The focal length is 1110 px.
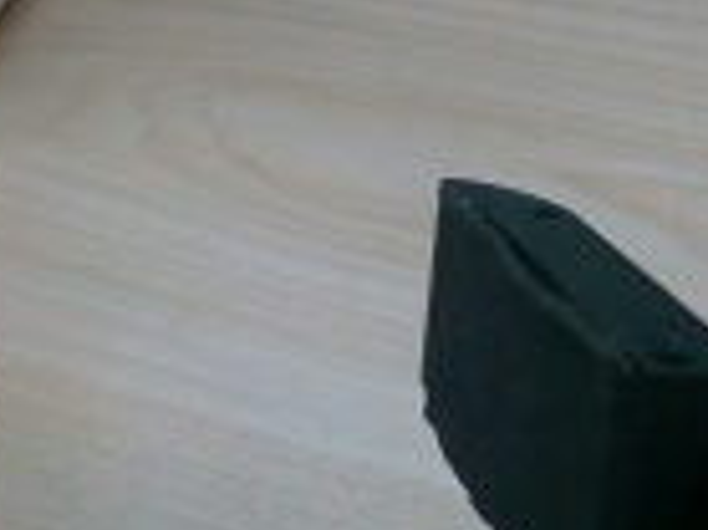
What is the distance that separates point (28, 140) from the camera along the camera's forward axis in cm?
21.4

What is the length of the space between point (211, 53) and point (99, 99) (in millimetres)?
27

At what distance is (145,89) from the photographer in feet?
0.739

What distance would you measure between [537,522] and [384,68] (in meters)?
0.156

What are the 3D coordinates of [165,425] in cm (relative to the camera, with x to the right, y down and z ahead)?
(-3.0, 2.6, 17.6)

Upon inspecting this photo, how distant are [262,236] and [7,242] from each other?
1.86 inches

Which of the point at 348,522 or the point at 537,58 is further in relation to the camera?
the point at 537,58

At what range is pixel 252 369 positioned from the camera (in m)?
0.185

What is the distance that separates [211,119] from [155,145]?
0.043ft

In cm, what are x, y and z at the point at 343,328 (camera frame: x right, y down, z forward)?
(-0.3, 1.1, 19.1)

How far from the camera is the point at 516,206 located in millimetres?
99

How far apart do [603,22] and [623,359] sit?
0.592 feet

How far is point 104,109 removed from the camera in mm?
221

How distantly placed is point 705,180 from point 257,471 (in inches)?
3.96

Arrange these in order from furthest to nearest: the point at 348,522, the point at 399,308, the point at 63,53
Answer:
the point at 63,53 → the point at 399,308 → the point at 348,522

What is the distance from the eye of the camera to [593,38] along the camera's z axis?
242 millimetres

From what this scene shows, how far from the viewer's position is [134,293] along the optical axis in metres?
0.192

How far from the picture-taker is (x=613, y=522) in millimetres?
80

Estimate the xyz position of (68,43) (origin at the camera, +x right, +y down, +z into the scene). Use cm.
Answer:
(-6.2, -4.8, 23.3)

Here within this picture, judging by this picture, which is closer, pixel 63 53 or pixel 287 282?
pixel 287 282

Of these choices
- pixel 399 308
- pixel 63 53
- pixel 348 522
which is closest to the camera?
pixel 348 522

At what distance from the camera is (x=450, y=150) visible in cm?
21.9
